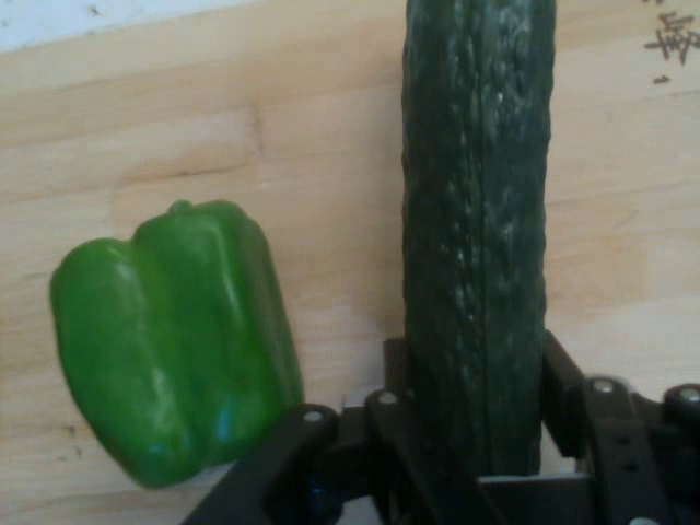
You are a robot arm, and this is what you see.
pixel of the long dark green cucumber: [476, 219]
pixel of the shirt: Not in view
